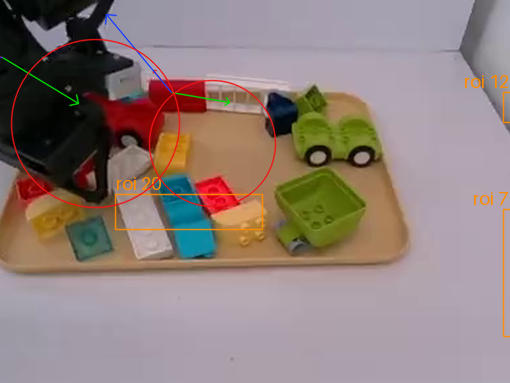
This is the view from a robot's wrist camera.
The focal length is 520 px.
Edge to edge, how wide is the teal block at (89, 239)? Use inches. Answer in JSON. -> {"estimate_in": 1.3}
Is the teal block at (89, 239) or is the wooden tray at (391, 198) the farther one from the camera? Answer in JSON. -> {"estimate": "wooden tray"}
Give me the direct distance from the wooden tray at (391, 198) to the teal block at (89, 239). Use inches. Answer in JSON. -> {"estimate_in": 11.7}
